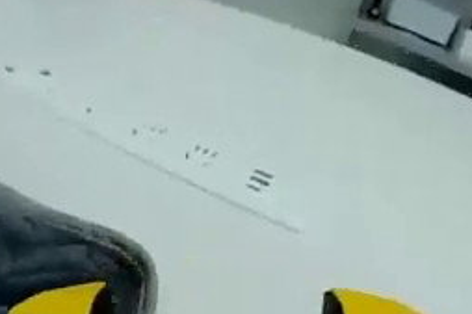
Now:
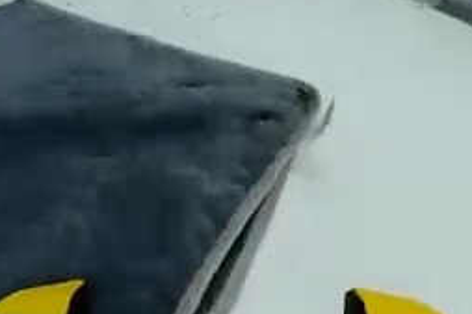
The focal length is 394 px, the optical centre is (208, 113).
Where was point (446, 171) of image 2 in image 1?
out of view
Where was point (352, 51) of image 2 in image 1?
[241, 126]
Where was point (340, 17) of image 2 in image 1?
[230, 69]
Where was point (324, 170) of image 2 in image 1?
out of view
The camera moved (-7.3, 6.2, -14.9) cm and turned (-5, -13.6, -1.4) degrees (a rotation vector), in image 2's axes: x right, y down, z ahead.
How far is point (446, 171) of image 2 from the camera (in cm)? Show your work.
In image 1: out of view, so can't triangulate
Depth ≈ 26.9 cm
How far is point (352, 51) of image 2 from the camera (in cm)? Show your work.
In image 1: (241, 126)
Lens distortion: too large to triangulate
Depth ≈ 45.8 cm
